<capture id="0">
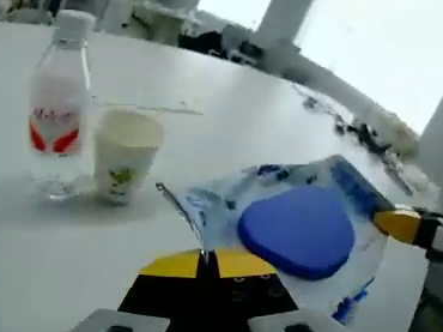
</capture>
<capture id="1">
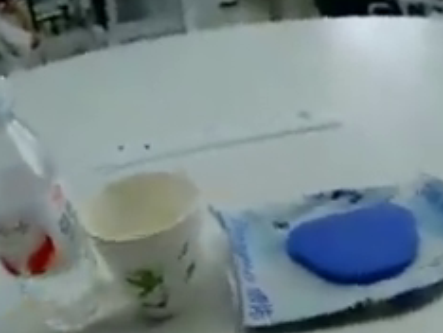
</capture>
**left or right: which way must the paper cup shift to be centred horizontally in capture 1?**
right

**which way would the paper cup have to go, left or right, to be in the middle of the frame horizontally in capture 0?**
right

